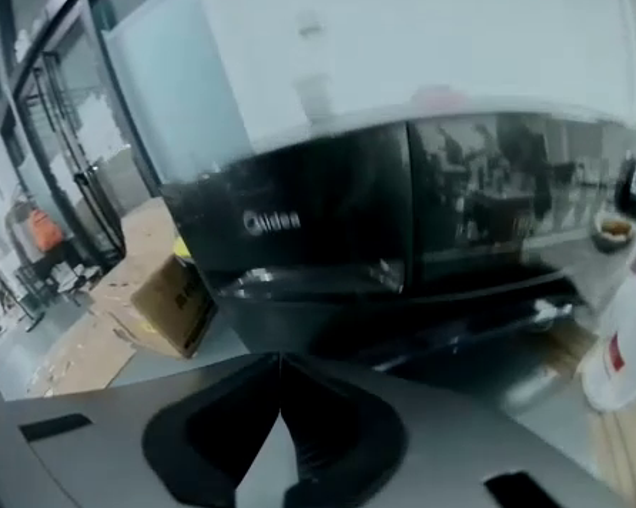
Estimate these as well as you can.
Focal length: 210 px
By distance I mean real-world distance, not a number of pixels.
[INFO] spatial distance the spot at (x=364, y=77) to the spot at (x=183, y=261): 100 cm
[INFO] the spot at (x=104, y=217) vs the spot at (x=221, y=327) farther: the spot at (x=104, y=217)
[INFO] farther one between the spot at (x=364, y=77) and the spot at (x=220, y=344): the spot at (x=220, y=344)
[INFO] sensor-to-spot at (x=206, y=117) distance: 99 cm
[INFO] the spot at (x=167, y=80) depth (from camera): 84 cm
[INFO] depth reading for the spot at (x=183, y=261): 78 cm
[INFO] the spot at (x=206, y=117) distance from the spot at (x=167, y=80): 35 cm
